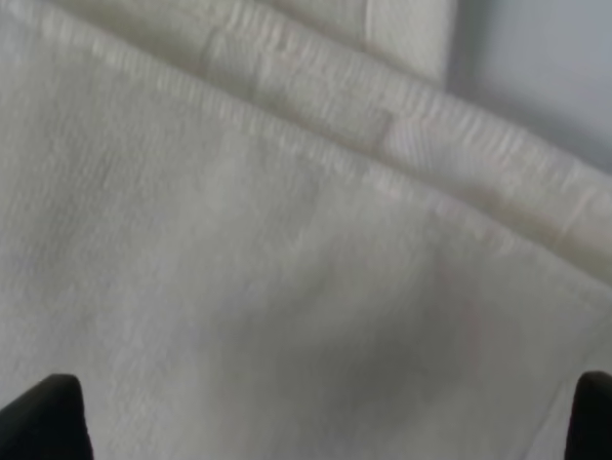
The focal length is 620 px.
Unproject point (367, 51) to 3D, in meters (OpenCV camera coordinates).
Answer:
(0.014, -0.039, 0.138)

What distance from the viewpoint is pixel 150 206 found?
0.479 feet

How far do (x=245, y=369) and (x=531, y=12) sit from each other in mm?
104

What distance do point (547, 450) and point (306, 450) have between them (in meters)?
0.06

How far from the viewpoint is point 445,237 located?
14.5cm

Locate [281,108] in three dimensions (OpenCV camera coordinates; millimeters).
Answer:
(-5, -27, 138)

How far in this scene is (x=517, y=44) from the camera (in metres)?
0.14

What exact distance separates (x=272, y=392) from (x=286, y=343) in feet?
0.04

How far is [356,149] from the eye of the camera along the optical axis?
141 mm

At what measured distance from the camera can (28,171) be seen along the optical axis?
14.8 centimetres

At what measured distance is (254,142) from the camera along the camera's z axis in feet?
0.46

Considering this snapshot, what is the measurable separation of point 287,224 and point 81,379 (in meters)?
0.07

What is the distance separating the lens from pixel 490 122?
5.33 inches

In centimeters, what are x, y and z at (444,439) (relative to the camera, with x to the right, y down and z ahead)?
(3.5, 5.3, 15.8)

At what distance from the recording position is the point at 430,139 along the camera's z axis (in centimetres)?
14.0

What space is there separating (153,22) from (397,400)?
0.11 meters

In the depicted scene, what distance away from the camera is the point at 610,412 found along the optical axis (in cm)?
10.3

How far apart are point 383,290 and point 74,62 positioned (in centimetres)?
8.9
